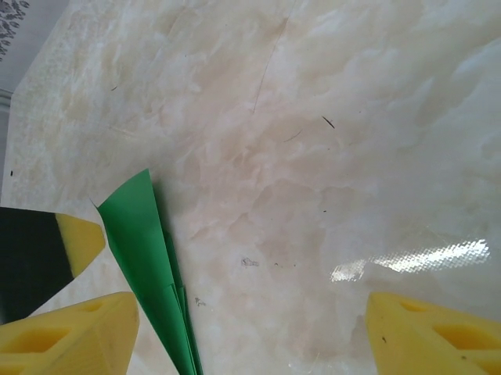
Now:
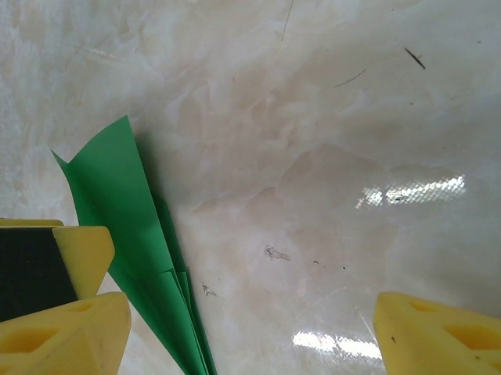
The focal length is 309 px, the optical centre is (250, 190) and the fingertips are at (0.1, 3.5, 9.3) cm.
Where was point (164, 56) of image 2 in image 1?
[176, 127]
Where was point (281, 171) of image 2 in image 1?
[252, 200]
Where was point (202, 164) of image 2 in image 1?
[199, 201]
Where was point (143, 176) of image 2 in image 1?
[155, 211]
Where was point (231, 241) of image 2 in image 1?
[217, 258]
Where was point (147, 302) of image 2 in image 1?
[150, 315]
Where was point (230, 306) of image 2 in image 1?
[216, 312]
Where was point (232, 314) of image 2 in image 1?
[216, 319]
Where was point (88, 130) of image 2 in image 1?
[112, 184]
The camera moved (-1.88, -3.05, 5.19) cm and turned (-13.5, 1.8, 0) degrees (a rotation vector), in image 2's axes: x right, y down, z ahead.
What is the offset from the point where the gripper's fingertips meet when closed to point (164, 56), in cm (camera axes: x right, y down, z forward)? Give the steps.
Match in image 1: (176, 127)
Lens distortion: small, but the point shifts too little to triangulate reliably
Depth by eye ≈ 18.7 cm
Right of the camera = (x - centre x) · depth / focal length = (164 - 250) · 18.7 / 309 = -5.2 cm
Down from the camera = (y - centre y) · depth / focal length = (56 - 190) · 18.7 / 309 = -8.1 cm
From the fingertips = (right, down, depth) - fingertips = (-5.2, -8.1, 18.7) - (0.1, 3.5, 9.3) = (-5.3, -11.6, 9.4) cm
Would closing now pinch that exact spot? no
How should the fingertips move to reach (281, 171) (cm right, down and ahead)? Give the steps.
Match in image 1: (252, 200)
Lens distortion: small
Without the rotation = (252, 200) rotated by (13.5, -1.8, 0) degrees = (242, 126)
Shift in y = 126 - 171 = -45 px
Pixels from centre = 126 - 190 = -64 px
Depth = (focal length · move down - pixels from centre · move ahead) / shift = (309 · (-3.05) - (-64) · 5.19) / (-45) = (-942.45 - (-332.16)) / (-45) = -610.29 / (-45) = 13.6 cm
Right of the camera = (x - centre x) · depth / focal length = (281 - 250) · 13.6 / 309 = 1.4 cm
Down from the camera = (y - centre y) · depth / focal length = (171 - 190) · 13.6 / 309 = -0.8 cm
From the fingertips = (right, down, depth) - fingertips = (1.4, -0.8, 13.6) - (0.1, 3.5, 9.3) = (1.3, -4.3, 4.3) cm
Would closing now pinch that exact spot? no
